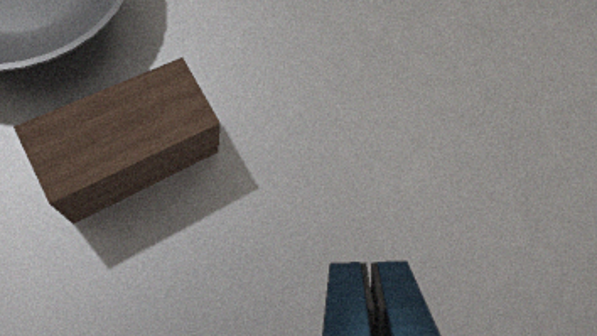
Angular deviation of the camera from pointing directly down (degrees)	19
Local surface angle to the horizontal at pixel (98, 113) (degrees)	0
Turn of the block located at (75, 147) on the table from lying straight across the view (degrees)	31
